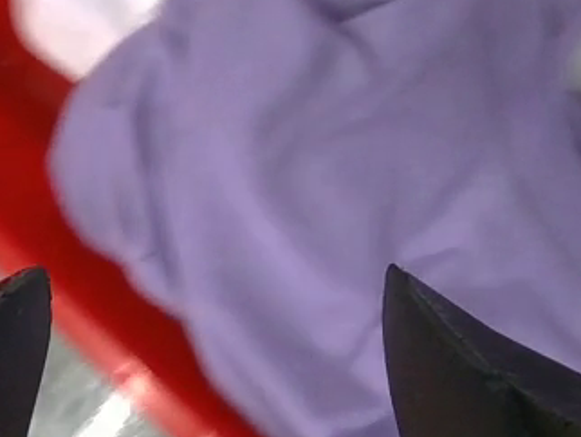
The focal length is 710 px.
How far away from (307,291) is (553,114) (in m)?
0.090

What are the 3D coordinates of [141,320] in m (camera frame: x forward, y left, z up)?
(0.249, 0.053, -0.036)

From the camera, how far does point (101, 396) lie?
0.322 meters

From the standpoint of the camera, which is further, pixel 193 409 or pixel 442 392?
pixel 193 409

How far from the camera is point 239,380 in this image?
23.4 centimetres

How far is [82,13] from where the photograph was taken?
284 millimetres

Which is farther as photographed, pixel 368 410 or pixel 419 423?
pixel 368 410

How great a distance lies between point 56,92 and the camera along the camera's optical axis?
31.0 centimetres

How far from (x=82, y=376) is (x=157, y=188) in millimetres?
127

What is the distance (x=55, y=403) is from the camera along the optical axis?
12.86 inches

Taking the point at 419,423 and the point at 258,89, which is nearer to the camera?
the point at 419,423

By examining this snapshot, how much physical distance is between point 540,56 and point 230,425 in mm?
150

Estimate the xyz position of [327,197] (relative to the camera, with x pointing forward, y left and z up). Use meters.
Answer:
(0.225, -0.011, 0.007)

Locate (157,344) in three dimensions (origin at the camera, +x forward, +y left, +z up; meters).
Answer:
(0.246, 0.046, -0.044)

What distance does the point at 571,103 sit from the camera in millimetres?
210

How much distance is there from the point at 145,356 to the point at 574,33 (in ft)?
0.549

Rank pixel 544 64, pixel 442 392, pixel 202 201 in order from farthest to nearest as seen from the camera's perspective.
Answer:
pixel 202 201
pixel 544 64
pixel 442 392

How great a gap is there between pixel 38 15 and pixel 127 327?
0.138m

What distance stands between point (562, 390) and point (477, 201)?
135 millimetres

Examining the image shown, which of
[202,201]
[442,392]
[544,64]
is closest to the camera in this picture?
[442,392]

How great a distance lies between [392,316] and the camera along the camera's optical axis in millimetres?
143

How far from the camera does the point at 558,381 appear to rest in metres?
0.091

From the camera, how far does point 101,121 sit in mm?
253
